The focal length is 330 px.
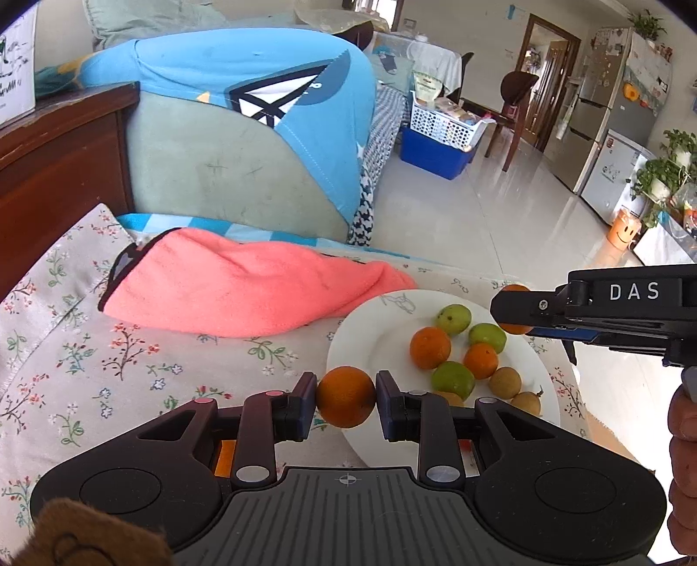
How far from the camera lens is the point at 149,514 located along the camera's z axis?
0.043m

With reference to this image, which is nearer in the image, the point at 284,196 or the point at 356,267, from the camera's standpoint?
the point at 356,267

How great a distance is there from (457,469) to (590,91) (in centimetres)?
356.6

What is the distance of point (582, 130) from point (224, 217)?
3.254m

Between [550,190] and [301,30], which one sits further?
[550,190]

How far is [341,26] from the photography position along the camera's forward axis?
4.367 feet

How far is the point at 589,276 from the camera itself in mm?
100

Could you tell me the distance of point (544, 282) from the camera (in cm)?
104.8

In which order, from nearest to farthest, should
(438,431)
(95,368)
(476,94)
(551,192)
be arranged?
(438,431), (95,368), (551,192), (476,94)

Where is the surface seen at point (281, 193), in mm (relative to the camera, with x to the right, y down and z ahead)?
(-80, -125, 359)

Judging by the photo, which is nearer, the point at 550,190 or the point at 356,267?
the point at 356,267

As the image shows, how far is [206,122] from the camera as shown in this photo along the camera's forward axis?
306 mm

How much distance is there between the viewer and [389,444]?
19.6 centimetres

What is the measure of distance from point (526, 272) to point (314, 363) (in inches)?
42.23

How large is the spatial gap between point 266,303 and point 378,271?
11.2cm

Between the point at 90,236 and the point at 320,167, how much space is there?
0.896ft

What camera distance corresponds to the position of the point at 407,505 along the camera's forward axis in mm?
53

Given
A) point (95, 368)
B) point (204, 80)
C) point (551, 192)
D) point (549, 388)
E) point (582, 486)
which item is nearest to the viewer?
point (582, 486)

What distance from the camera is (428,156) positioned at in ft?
5.159

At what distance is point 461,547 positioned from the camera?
0.041 metres

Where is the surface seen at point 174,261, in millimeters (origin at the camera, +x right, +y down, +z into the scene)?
(-155, -35, 259)

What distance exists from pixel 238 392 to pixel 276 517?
180 millimetres

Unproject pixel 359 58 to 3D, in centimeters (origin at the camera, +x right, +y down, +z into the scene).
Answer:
(1.0, -24.7, 26.4)
